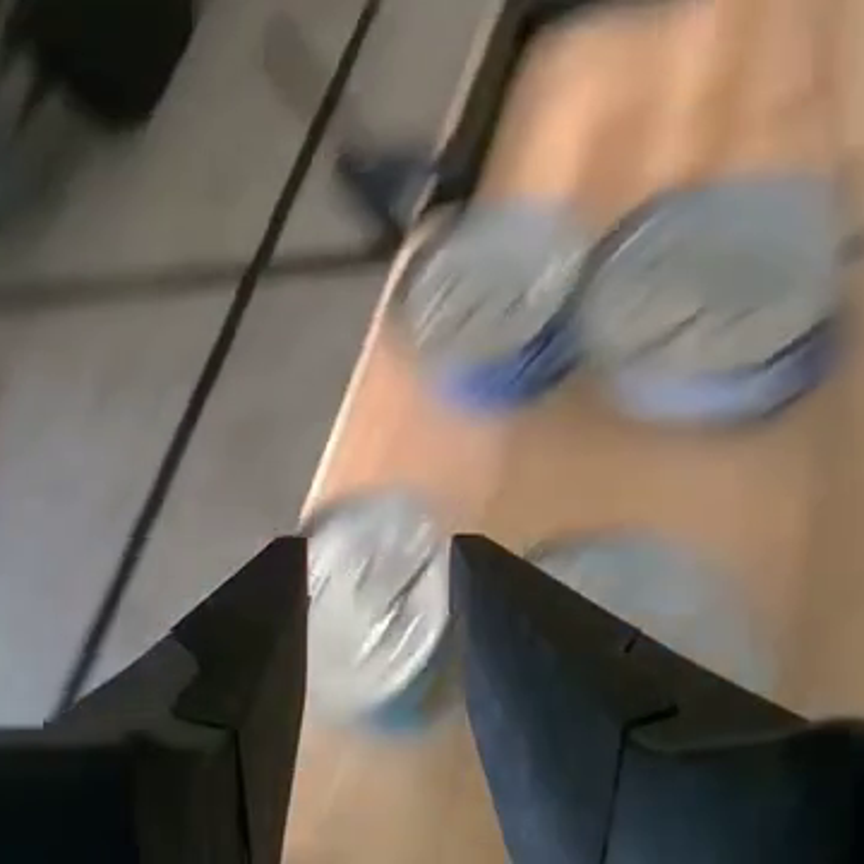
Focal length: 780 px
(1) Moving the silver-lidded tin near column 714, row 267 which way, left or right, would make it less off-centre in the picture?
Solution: left
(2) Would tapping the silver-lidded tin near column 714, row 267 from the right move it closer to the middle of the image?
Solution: yes
